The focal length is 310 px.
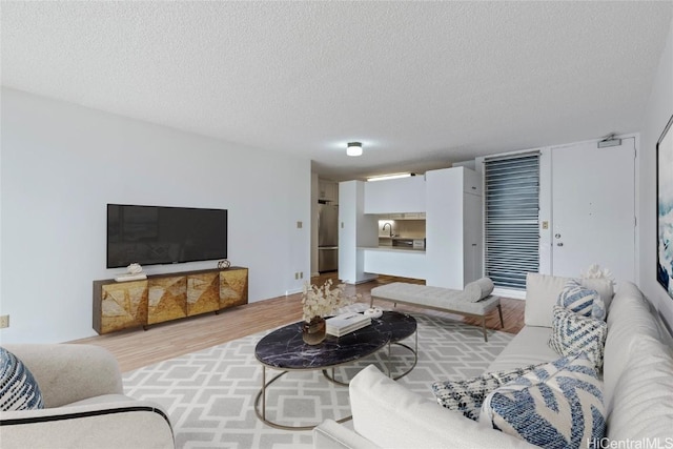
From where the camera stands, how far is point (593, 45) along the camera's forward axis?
7.06ft

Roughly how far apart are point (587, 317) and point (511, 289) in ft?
12.6

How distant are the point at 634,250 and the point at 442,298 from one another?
308 centimetres

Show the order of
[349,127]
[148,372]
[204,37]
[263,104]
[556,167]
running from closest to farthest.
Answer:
[204,37], [148,372], [263,104], [349,127], [556,167]

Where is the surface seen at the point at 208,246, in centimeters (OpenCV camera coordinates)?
(-182, 31, 441)

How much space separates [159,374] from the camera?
2.51 meters

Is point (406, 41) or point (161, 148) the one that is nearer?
point (406, 41)

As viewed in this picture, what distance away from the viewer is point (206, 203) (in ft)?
14.5

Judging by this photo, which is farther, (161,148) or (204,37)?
(161,148)

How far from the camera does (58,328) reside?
126 inches

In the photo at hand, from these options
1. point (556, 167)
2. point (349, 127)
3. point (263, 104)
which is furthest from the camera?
point (556, 167)

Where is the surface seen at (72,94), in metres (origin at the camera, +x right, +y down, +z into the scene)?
(-2.58, -1.27, 3.02)

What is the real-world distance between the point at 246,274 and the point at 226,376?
2.09 metres

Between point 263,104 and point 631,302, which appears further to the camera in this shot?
point 263,104

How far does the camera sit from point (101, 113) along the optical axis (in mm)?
3473

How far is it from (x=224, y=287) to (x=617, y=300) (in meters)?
4.05

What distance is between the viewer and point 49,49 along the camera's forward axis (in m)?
2.24

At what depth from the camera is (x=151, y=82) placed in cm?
273

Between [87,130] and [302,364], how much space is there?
11.4ft

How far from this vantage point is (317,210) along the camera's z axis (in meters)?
7.77

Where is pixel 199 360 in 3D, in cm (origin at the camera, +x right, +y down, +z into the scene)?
(-124, 123, 279)

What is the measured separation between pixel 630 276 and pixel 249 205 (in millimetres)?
5676

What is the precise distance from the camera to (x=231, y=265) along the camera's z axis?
4.71 m
